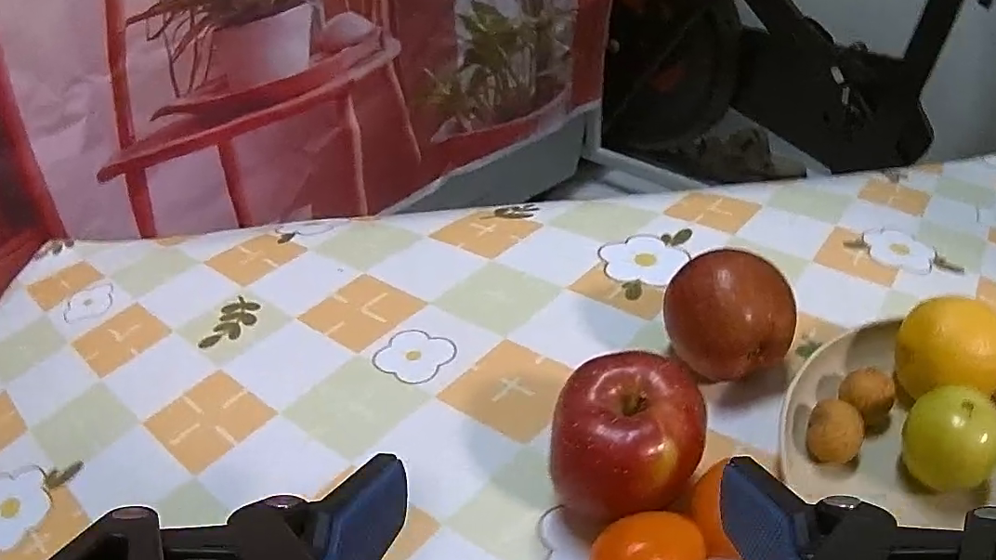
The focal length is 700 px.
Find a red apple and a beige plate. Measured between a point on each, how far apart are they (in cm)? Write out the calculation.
Red apple: pixel (628, 412), depth ≈ 25.4 cm
Beige plate: pixel (876, 475), depth ≈ 28.3 cm
Difference across the image ≈ 12.2 cm
Depth difference = 28.3 - 25.4 = 2.9 cm
Total distance = sqrt(difference across the image^2 + depth difference^2) = sqrt(12.2^2 + 2.9^2) = 12.5 cm
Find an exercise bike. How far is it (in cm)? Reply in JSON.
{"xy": [679, 56], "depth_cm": 130.3}
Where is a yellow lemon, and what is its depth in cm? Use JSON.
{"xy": [953, 341], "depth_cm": 28.6}
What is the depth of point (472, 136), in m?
1.11
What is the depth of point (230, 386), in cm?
33.7
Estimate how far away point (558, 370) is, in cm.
34.9
